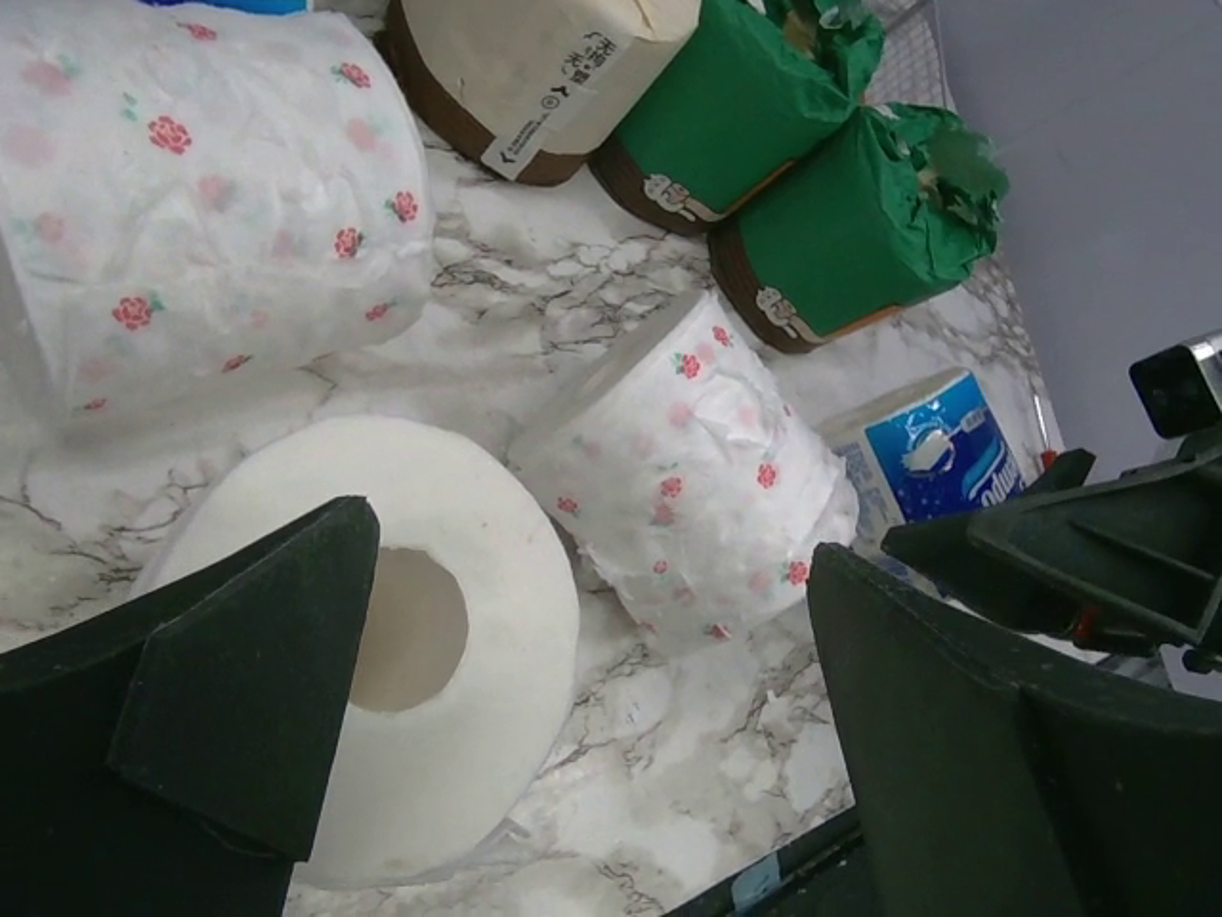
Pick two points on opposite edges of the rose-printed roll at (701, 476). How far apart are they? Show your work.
True size: about 10.3 cm
Edge pixels: (593, 560), (790, 409)
Size in the image = sqrt((790 - 593)^2 + (560 - 409)^2) = 248 px
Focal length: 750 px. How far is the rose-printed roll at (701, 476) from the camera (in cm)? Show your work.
Depth = focal length * true size / size in the image = 750 * 10.3 / 248 = 31.1 cm
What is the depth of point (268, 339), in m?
0.228
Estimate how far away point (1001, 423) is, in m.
0.662
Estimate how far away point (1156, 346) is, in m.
0.687
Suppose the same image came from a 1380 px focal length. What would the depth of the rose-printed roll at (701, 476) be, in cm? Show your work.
Depth = focal length * true size / size in the image = 1380 * 10.3 / 248 = 57.3 cm
